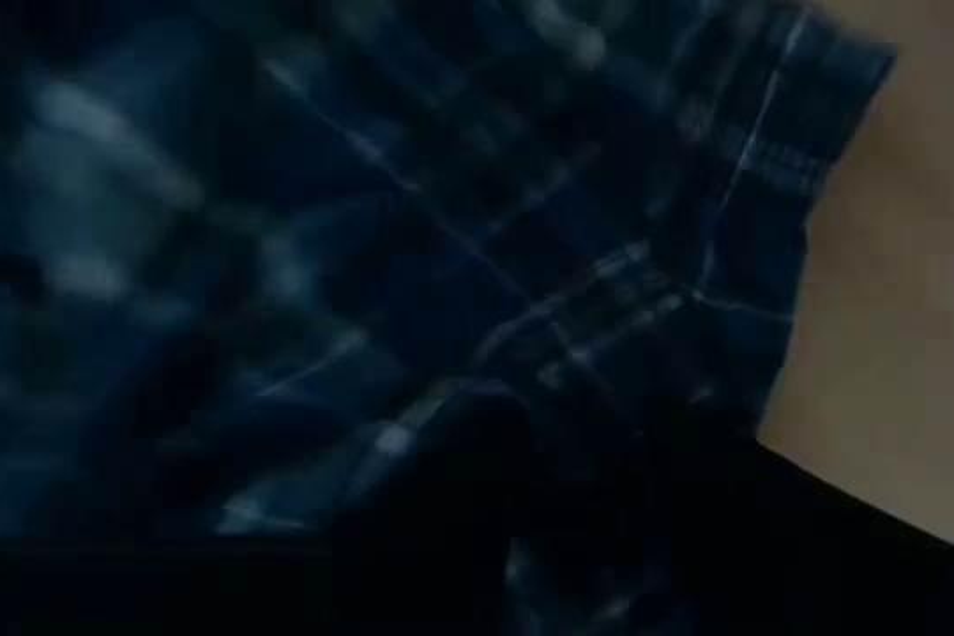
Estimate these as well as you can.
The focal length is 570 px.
Say whether the plaid is less than 30 millimetres from the pincer tips.
=> Nope
